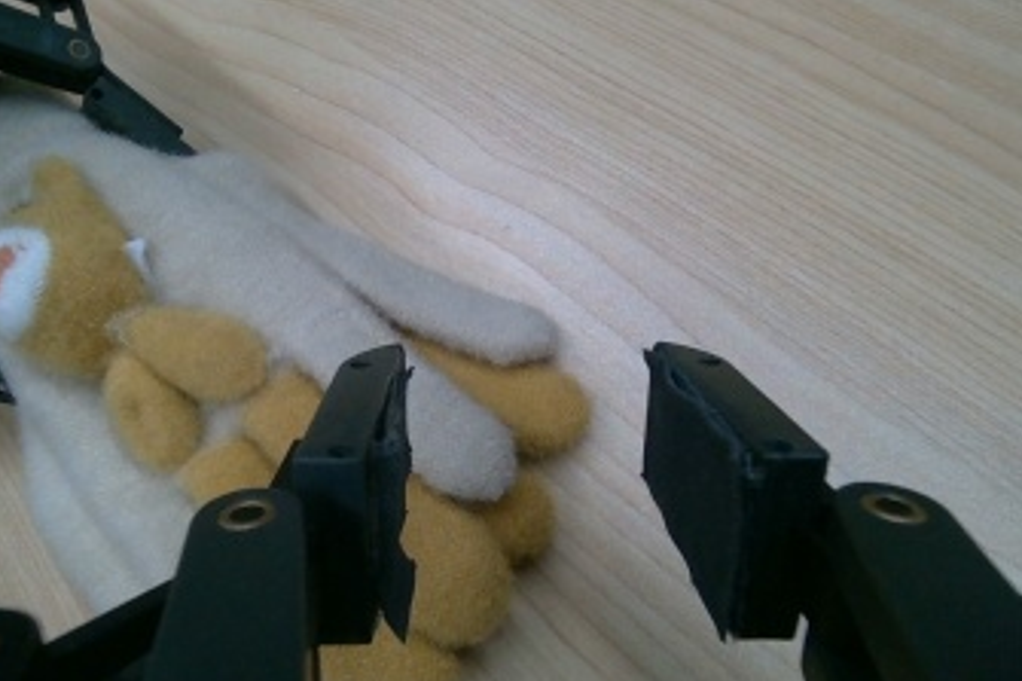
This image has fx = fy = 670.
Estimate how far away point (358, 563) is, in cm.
7.1
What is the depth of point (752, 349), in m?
0.159
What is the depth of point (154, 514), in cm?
13.7
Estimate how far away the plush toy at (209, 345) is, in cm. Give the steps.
Actual size ≈ 10.5 cm
Opposite edges: (81, 589), (286, 200)
Apparent size = sqrt((286 - 81)^2 + (589 - 200)^2) = 440 px
Distance = focal length * actual size / apparent size = 670 * 10.5 / 440 = 16.0 cm
